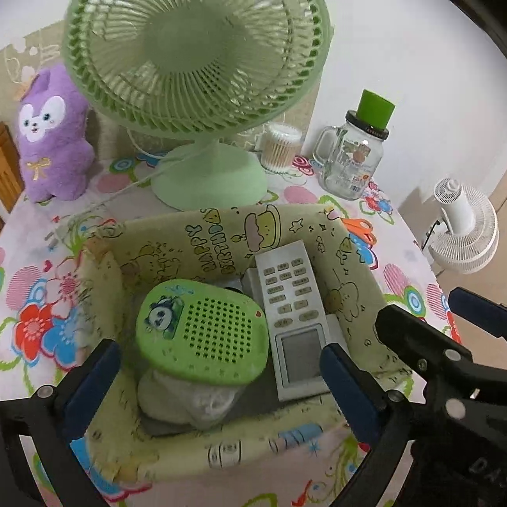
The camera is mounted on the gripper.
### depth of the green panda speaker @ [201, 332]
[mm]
156

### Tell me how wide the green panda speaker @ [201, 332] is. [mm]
94

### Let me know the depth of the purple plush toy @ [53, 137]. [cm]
23.2

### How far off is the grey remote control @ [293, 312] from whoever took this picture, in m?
0.170

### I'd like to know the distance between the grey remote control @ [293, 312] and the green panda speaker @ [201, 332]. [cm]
6.9

